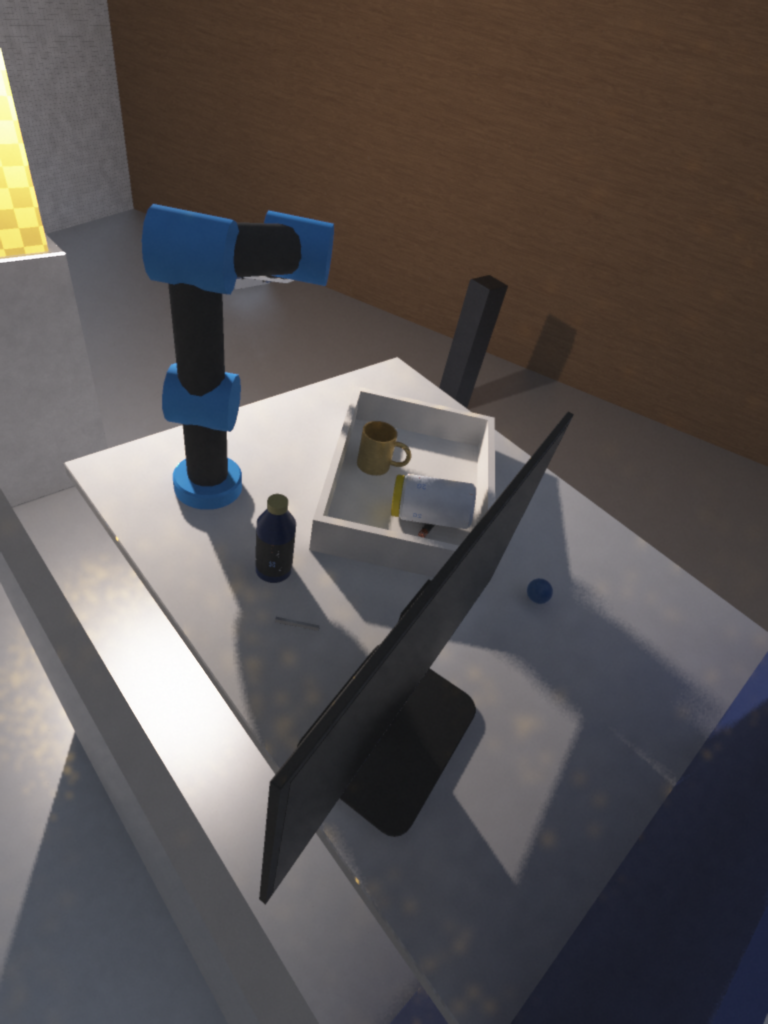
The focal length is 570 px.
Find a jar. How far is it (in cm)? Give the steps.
Pixel: (434, 501)
Endpoints: (393, 495), (474, 507)
Apparent size = sqrt((474 - 393)**2 + (507 - 495)**2) = 82 px
Physical size ~ 13.8 cm
Distance from the camera = focal length * physical size / apparent size = 570 * 13.8 / 82 = 95.9 cm
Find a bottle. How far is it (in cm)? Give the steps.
Pixel: (275, 540)
Endpoints: (256, 537), (294, 539)
Apparent size = sqrt((294 - 256)**2 + (539 - 537)**2) = 38 px
Physical size ~ 5.5 cm
Distance from the camera = focal length * physical size / apparent size = 570 * 5.5 / 38 = 82.5 cm
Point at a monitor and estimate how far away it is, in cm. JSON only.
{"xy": [381, 690], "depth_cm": 45.5}
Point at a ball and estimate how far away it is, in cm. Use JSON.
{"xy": [539, 591], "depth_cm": 93.1}
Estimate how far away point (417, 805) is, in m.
0.691
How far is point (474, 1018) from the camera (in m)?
0.569
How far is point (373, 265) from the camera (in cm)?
346.7
